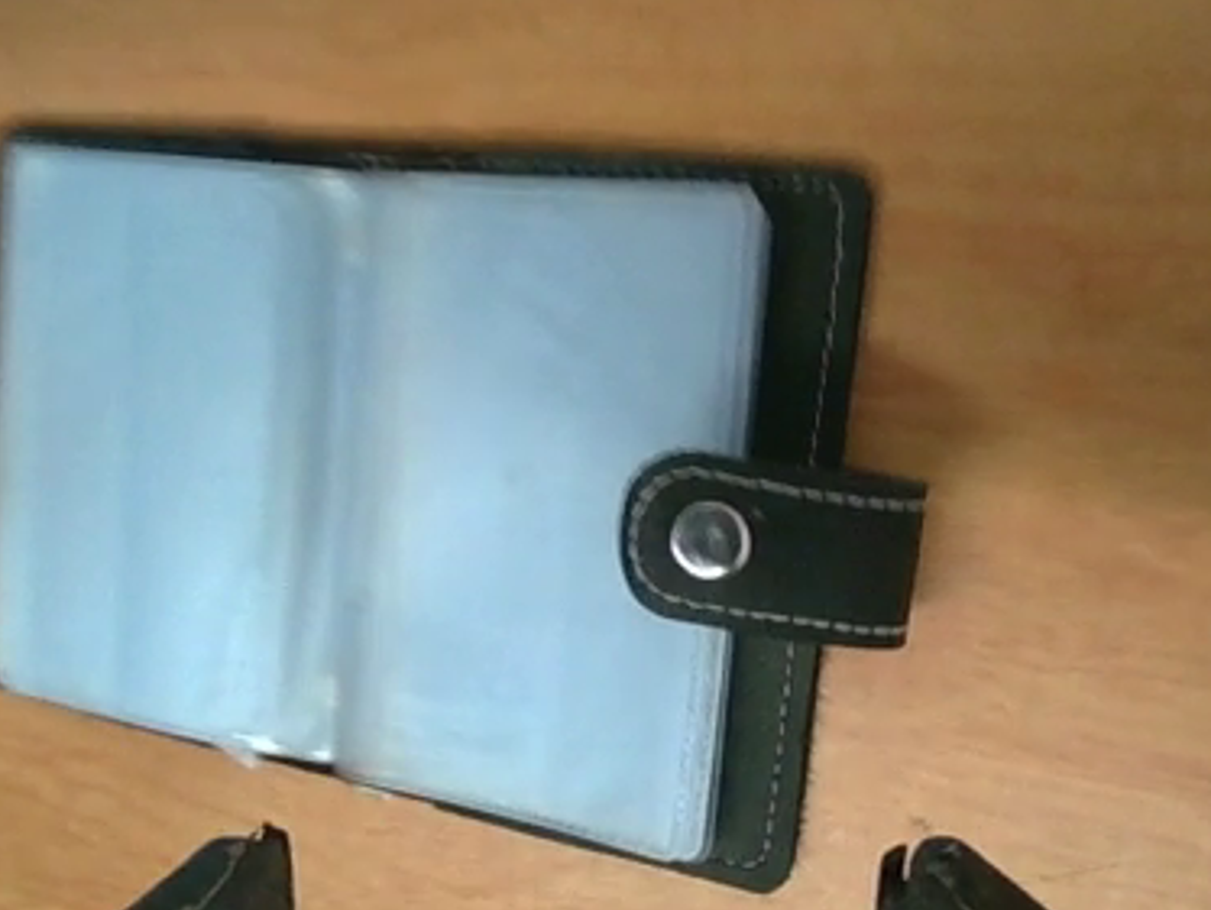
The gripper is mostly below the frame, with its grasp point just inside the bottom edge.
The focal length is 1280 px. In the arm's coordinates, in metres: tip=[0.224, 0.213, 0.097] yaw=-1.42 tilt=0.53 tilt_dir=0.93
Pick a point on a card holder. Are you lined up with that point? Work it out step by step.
Card holder: pixel (497, 367)
Going straight down, the gripper lands at: (829, 648)
Gap right in the image ~ -0.048 m
Gap up in the image ~ 0.039 m
Image right, in the arm's axes = (cos(yaw), sin(yaw)) = (cos(-1.42), sin(-1.42)) = (0.150, -0.989)
Image up, in the arm's axes = (-sin(yaw), cos(yaw)) = (0.989, 0.150)
Move = gap right * image right + gap up * image up = -0.048 * (0.150, -0.989) + 0.039 * (0.989, 0.150) = (0.031, 0.053) m
Target = tip + move = (0.224, 0.213) + (0.031, 0.053) = (0.255, 0.266) m
Length of the move = sqrt(0.031**2 + 0.053**2) = 0.061 m
Lined up (within 0.02 m)? 0.061 >= 0.02, so no
